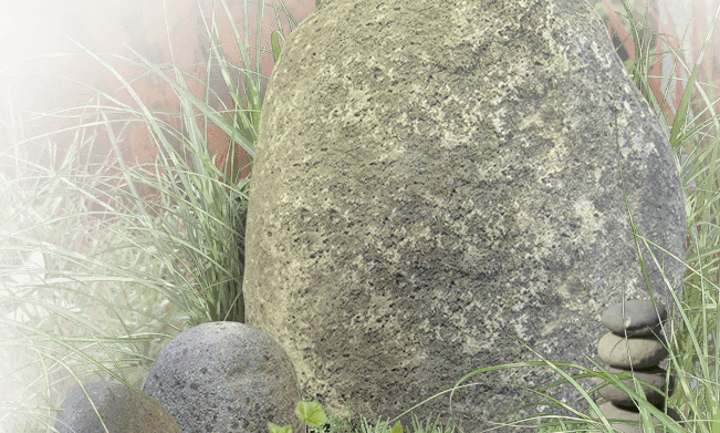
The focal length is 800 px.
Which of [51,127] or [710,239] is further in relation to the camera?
[51,127]

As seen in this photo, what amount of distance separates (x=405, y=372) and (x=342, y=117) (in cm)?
91

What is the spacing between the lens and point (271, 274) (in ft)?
9.66

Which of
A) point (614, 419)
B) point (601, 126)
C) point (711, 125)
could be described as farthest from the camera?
point (711, 125)

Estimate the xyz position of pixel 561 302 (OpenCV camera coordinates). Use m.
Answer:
(0.69, 0.30, 2.72)

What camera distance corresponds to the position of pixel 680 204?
2.87 metres

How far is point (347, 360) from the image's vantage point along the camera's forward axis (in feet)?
9.25

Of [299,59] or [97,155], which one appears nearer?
[299,59]

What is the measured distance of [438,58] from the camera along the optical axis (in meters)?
2.77

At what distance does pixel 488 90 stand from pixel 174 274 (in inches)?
56.7

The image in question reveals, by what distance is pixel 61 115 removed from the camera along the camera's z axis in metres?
3.31

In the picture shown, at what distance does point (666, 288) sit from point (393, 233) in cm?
101

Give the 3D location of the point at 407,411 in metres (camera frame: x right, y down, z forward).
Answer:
(0.15, 0.62, 2.54)

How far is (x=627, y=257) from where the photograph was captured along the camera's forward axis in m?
2.76

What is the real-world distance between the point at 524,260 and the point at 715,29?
1.80 meters

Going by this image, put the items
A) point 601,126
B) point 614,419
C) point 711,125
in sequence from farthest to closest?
point 711,125
point 601,126
point 614,419

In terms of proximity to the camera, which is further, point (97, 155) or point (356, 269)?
point (97, 155)

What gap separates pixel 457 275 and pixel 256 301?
0.81m

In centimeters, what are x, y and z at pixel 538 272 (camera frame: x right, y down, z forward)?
(61, 19, 271)

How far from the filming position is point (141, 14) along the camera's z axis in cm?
383

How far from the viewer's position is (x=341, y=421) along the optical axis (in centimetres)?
287

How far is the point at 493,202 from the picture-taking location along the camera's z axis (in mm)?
2699

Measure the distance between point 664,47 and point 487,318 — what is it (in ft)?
5.94
